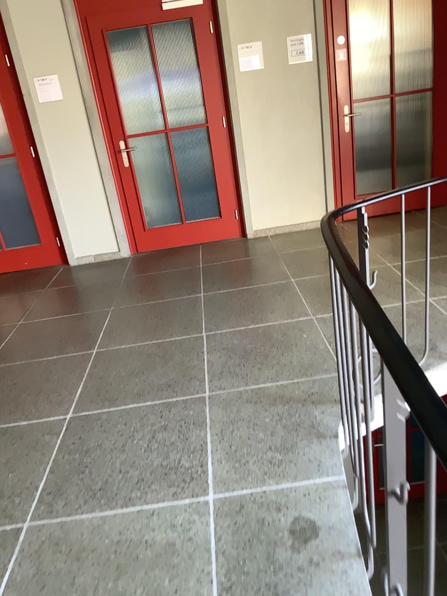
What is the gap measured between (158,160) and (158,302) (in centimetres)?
170

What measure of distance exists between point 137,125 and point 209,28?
1048 mm

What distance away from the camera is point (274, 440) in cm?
209

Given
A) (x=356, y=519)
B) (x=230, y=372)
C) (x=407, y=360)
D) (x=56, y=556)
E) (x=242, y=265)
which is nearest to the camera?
(x=407, y=360)

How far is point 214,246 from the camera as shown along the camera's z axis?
15.6 feet

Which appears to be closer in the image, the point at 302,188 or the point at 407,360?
the point at 407,360

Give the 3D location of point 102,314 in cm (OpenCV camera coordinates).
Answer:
(-89, 13, 364)

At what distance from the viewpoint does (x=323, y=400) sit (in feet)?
7.57

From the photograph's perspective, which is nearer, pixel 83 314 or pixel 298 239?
pixel 83 314

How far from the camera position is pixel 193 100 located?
14.8 ft

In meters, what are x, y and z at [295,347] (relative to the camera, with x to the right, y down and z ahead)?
(0.40, 0.28, 2.80)

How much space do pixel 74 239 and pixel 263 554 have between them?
387 centimetres

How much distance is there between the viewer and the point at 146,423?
7.60 feet

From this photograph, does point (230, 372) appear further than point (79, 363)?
No

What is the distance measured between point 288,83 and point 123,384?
315cm

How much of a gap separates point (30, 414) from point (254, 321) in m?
1.41

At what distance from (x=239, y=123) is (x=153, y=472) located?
3.45 meters

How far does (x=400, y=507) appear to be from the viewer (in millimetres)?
1051

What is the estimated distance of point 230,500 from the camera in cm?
181

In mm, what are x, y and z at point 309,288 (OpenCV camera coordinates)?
(607, -54, 3537)

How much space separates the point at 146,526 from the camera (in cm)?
175

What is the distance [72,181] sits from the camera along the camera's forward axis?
4.65 m

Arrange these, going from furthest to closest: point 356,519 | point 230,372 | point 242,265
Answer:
point 242,265 → point 230,372 → point 356,519
